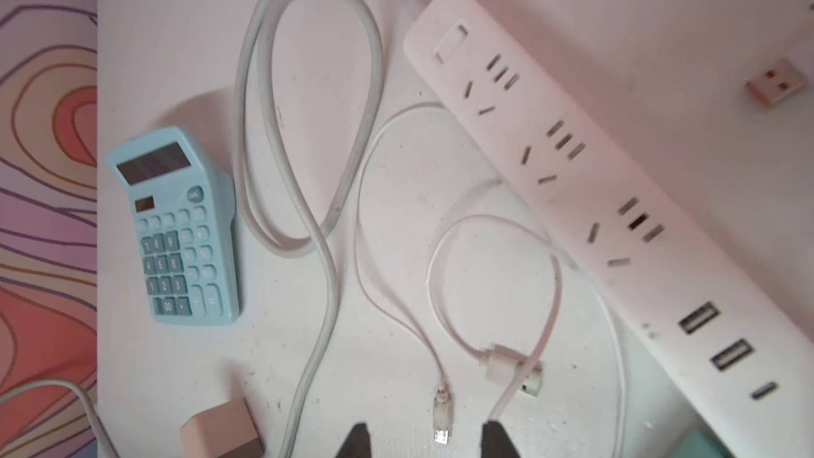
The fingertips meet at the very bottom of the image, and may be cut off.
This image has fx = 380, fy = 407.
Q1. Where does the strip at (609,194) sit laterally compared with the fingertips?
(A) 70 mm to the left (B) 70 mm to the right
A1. B

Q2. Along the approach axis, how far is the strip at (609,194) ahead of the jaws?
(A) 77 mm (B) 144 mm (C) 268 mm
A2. A

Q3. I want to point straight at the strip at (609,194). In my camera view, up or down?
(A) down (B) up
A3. B

